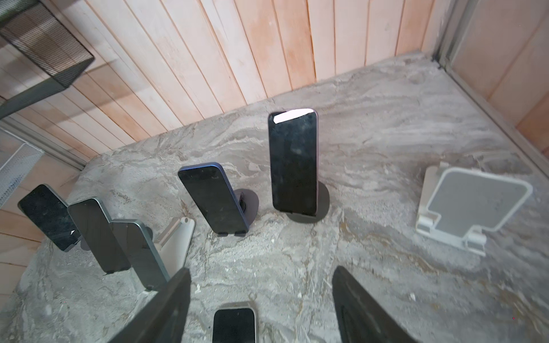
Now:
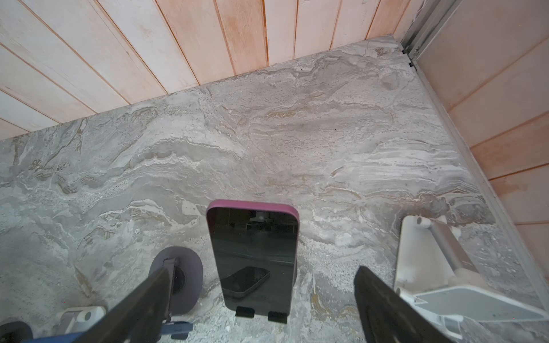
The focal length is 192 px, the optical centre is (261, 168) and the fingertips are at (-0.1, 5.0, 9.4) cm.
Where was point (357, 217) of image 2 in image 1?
[383, 170]
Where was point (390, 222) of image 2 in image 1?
[415, 173]
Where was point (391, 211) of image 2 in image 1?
[415, 165]
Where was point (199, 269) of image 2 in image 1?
[256, 202]
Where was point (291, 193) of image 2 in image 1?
[328, 156]
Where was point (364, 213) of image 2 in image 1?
[390, 168]
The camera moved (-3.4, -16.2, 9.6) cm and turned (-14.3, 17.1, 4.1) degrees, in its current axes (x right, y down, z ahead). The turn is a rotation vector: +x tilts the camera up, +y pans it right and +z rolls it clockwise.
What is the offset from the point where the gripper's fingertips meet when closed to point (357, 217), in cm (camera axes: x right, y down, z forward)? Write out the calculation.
Same point in image 1: (383, 170)
Lens distortion: small
With the camera's turn undone = (383, 170) rotated by (14.3, -17.1, -4.1) degrees = (314, 118)
Shift in y = 118 - 217 = -99 px
Pixels from centre = 118 - 168 = -50 px
Depth = (focal length * move down - pixels from centre * move ahead) / shift = (192 * (-16.2) - (-50) * 9.6) / (-99) = (-3110.4 - (-480)) / (-99) = -2630.4 / (-99) = 26.6 cm
Right of the camera ≈ 13.4 cm
Down from the camera ≈ 6.4 cm
From the fingertips = (right, down, depth) - fingertips = (13.4, 6.4, 26.6) - (-0.1, 5.0, 9.4) = (13.5, 1.4, 17.2) cm
Between the fingers? no
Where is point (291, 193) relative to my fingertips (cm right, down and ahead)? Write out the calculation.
Same point in image 1: (328, 156)
Lens distortion: small
With the camera's turn undone = (328, 156) rotated by (14.3, -17.1, -4.1) degrees = (267, 105)
Shift in y = 105 - 193 = -88 px
Pixels from centre = 105 - 168 = -63 px
Depth = (focal length * move down - pixels from centre * move ahead) / shift = (192 * (-16.2) - (-63) * 9.6) / (-88) = (-3110.4 - (-604.8)) / (-88) = -2505.6 / (-88) = 28.5 cm
Right of the camera ≈ 4.5 cm
Down from the camera ≈ 3.5 cm
From the fingertips = (right, down, depth) - fingertips = (4.5, 3.5, 28.5) - (-0.1, 5.0, 9.4) = (4.6, -1.5, 19.1) cm
Between the fingers? no
